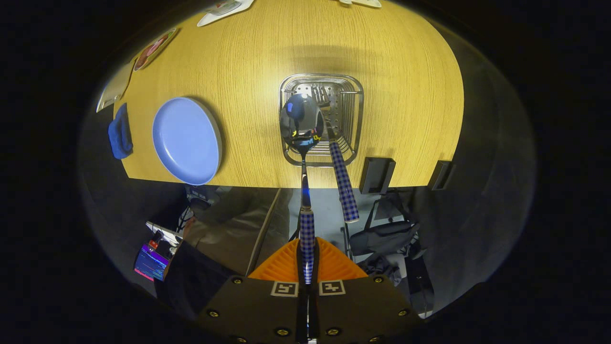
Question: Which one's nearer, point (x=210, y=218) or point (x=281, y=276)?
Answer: Point (x=281, y=276)

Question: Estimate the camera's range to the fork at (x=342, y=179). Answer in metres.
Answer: 0.145 meters

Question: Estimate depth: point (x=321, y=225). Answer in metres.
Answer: 1.468 meters

